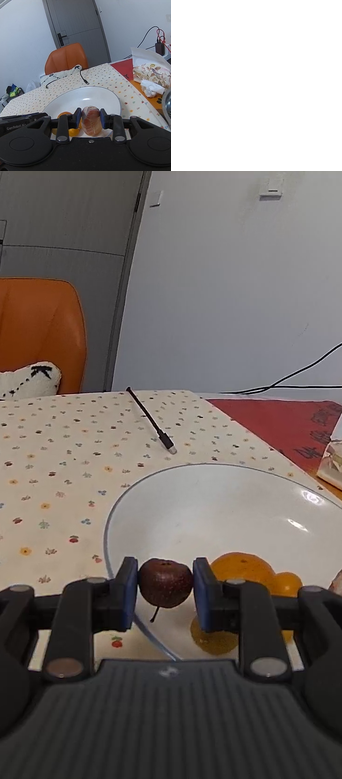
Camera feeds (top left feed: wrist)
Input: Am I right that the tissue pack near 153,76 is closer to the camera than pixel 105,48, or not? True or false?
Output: true
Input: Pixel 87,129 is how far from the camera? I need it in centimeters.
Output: about 12.5 cm
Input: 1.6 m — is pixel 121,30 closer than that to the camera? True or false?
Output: true
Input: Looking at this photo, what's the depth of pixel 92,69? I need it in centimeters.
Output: about 53.6 cm
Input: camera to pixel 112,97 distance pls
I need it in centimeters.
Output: about 22.9 cm
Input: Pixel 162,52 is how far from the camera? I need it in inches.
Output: about 14.4 in
